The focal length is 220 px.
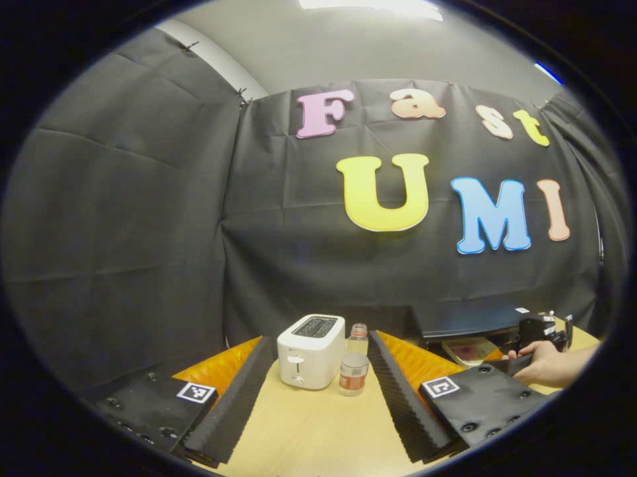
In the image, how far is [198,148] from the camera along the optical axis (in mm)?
748

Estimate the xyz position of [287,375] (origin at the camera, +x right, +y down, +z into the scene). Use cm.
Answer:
(-7.3, 38.6, 42.0)

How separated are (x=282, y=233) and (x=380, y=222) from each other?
377mm

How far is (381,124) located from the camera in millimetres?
807

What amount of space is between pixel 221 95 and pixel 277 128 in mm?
476

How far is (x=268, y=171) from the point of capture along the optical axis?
904 millimetres

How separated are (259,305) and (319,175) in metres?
0.662

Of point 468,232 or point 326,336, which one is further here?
point 468,232

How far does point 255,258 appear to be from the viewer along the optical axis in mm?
840

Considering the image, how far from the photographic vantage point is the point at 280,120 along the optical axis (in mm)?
971

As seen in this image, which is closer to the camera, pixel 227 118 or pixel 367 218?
pixel 367 218

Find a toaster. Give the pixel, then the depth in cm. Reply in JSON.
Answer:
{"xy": [312, 351], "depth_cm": 40.2}

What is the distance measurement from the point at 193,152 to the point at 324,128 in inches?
24.24

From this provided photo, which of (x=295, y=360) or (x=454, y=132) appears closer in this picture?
(x=295, y=360)

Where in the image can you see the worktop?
[312,431]

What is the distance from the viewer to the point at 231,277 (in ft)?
2.741

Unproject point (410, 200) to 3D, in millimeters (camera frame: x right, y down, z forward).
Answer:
(336, -159, 714)

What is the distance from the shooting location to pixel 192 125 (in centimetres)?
71.2

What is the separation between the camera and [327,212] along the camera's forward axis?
0.797 meters
